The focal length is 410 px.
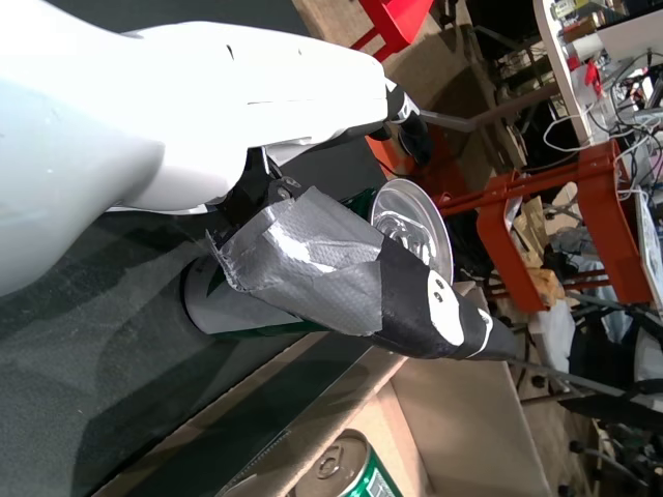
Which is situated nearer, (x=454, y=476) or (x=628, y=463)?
(x=454, y=476)

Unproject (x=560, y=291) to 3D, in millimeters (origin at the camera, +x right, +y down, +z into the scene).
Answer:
(713, 138, 1325)

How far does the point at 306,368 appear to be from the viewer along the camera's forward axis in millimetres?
212

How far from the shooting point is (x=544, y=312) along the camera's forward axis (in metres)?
1.41

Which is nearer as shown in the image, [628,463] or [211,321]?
[211,321]

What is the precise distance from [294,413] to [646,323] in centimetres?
183.5

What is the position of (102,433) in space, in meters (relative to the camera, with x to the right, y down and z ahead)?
(-0.104, 0.081, 0.178)

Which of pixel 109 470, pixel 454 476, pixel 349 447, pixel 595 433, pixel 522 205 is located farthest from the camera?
pixel 595 433

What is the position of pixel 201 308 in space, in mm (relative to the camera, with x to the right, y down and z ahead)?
(-71, 30, 208)

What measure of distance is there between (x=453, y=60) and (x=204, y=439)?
287.0cm

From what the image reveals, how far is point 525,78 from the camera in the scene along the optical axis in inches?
125.44

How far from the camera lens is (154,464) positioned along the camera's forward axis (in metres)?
0.17

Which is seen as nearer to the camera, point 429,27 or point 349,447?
point 349,447

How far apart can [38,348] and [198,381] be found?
74 millimetres

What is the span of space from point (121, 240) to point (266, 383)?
102 millimetres

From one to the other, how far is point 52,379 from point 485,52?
11.550ft

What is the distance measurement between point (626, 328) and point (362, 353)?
6.436 ft

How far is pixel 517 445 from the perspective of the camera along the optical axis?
0.898 feet

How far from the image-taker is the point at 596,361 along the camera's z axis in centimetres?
163.0

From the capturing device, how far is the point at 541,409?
230.9 cm

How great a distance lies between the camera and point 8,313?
0.16m

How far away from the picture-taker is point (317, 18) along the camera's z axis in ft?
5.54

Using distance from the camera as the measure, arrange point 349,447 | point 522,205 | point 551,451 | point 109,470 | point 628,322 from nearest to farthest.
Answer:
1. point 109,470
2. point 349,447
3. point 522,205
4. point 628,322
5. point 551,451
